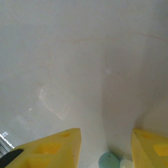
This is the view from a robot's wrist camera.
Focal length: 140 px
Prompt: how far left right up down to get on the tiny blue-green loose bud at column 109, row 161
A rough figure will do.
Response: right: 0 inches, down: 1 inch

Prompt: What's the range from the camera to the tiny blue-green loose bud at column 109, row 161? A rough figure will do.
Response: about 4 inches

